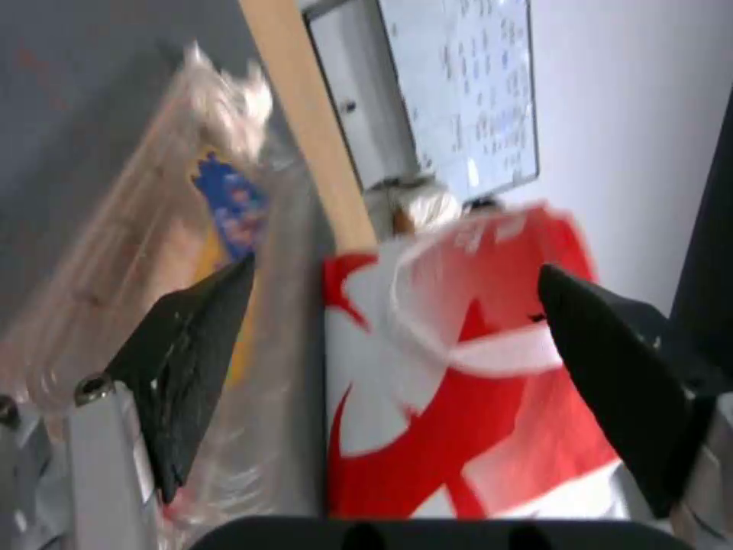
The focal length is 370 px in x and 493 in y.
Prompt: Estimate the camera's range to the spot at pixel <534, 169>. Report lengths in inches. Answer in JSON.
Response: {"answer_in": 123.9}

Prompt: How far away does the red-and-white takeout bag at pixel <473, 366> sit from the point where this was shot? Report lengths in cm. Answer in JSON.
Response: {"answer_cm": 28.5}

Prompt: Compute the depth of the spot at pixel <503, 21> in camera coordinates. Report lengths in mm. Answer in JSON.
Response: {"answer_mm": 2559}

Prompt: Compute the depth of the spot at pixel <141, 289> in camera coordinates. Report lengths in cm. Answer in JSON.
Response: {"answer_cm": 20.6}

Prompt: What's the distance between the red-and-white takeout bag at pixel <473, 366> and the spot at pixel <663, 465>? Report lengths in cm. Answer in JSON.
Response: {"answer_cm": 20.9}

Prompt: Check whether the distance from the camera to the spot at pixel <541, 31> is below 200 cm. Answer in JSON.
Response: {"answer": false}

